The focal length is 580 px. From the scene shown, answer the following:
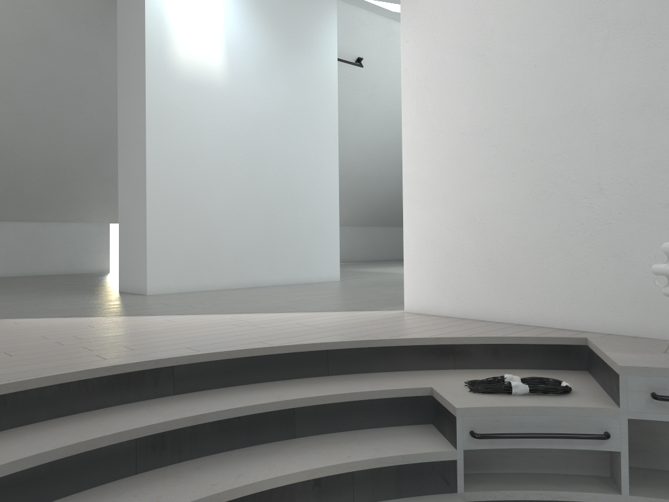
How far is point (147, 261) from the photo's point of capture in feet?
19.1

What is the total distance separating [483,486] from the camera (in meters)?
2.43

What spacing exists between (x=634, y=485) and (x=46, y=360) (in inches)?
102

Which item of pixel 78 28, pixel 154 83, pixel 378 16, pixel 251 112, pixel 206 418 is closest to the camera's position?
pixel 206 418

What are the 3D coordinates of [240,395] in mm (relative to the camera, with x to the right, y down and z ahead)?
(-424, 729, 2603)

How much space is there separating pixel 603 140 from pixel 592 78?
1.18 feet

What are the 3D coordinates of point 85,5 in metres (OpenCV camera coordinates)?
(-3.05, -2.79, 7.10)

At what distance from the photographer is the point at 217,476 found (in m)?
2.14

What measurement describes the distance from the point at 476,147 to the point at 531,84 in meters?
0.51

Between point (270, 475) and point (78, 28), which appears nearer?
point (270, 475)

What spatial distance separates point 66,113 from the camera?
8.28m

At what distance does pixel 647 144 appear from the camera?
2993 mm

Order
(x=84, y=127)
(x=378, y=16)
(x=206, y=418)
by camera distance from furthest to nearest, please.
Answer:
(x=378, y=16) → (x=84, y=127) → (x=206, y=418)

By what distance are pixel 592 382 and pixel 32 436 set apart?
243 centimetres

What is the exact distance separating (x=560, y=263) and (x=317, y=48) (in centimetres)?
505

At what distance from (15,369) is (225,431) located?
905 millimetres

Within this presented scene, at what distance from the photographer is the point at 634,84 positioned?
304 centimetres

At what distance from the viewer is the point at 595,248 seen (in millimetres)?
3188

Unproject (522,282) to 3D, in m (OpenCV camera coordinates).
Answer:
(1.14, 0.29, 3.51)

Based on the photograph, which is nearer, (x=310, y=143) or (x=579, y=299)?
(x=579, y=299)

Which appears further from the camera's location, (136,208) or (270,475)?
(136,208)

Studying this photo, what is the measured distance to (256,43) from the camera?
6781 millimetres

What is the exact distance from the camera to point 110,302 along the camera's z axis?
5139 millimetres
